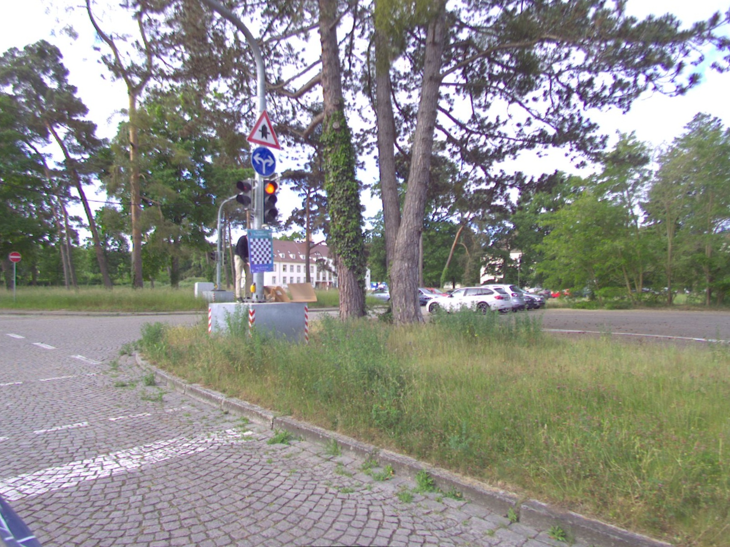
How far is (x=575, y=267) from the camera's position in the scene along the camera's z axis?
89.9 ft

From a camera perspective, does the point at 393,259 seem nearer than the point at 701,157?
Yes

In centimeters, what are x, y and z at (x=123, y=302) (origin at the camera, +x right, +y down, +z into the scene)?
(-1399, 163, 2594)

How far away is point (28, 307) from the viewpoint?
25714 mm

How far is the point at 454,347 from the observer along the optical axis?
26.3ft

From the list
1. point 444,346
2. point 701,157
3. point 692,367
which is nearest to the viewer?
point 692,367

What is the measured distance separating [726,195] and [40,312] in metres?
37.3

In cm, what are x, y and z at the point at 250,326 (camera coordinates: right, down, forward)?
(-180, 82, 713)

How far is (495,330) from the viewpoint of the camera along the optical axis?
28.4 ft

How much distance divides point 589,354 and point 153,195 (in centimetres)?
3358

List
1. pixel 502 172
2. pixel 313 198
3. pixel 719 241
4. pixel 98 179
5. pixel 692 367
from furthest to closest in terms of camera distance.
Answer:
pixel 313 198, pixel 98 179, pixel 719 241, pixel 502 172, pixel 692 367

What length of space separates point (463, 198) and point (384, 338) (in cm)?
931

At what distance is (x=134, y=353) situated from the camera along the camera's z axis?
32.7 feet

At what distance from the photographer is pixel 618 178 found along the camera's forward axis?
2771 centimetres

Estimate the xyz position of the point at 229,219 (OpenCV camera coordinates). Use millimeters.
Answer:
(-23460, -9156, 78132)

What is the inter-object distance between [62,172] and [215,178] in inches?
437

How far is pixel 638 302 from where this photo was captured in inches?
1093

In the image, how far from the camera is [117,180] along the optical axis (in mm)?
26662

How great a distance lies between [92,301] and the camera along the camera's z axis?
25.7m

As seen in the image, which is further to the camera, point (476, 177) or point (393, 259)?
point (476, 177)

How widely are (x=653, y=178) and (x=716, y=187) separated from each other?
3103 mm

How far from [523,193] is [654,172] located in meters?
17.9

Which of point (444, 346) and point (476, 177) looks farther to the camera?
point (476, 177)
